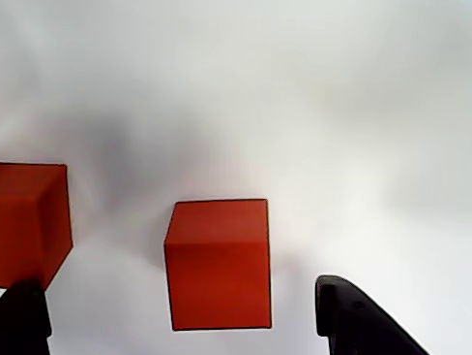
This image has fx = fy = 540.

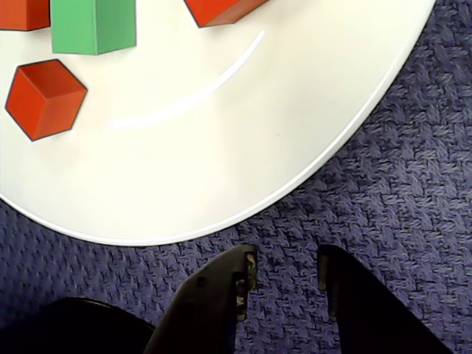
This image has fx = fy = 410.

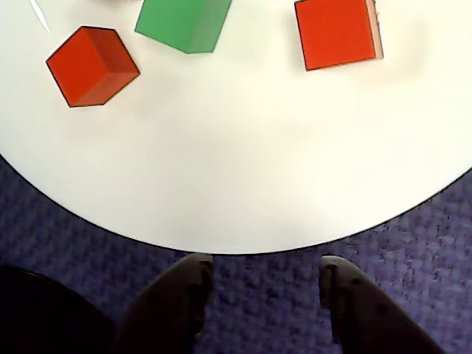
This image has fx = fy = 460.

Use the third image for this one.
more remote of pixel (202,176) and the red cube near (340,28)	pixel (202,176)
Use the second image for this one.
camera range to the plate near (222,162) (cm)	13
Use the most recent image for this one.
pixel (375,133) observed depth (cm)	14
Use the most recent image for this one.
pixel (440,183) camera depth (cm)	13
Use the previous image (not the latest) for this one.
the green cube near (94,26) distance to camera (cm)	12
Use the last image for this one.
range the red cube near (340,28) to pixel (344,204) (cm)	6
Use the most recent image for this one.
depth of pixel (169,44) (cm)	15
